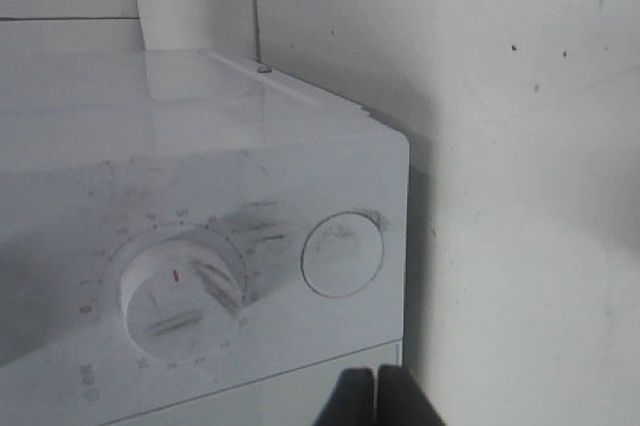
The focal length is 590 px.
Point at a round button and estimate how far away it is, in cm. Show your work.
Location: (343, 251)
Edges: (343, 213), (343, 296)
Apparent size = 296 - 213 = 83 px
Physical size: about 3.5 cm
Distance = focal length * physical size / apparent size = 590 * 3.5 / 83 = 24.9 cm
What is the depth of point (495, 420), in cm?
23.4
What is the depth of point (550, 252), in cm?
19.0
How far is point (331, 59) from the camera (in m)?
0.324
